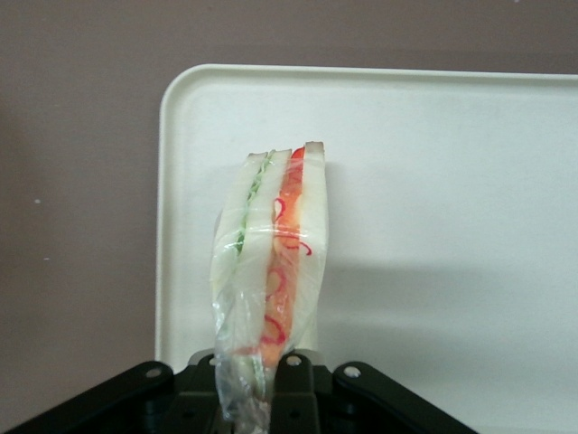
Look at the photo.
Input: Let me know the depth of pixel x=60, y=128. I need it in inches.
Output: Approximately 10.0 in.
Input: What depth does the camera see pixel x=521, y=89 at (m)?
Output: Depth: 0.240 m.
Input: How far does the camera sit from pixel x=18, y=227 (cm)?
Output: Roughly 25.8 cm from the viewpoint.
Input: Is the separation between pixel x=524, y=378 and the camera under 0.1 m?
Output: Nope.
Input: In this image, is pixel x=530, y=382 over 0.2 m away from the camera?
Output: Yep.
